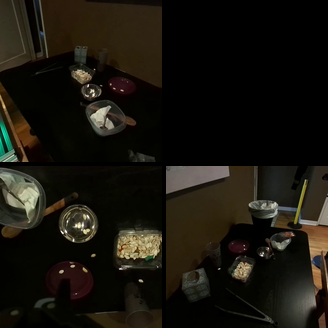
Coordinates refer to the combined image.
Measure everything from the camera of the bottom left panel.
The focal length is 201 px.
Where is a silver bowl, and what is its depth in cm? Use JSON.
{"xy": [70, 227], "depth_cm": 64.4}
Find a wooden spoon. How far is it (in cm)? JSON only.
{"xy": [55, 207], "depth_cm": 64.4}
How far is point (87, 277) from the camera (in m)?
0.816
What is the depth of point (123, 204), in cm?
64.6
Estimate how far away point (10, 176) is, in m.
0.533
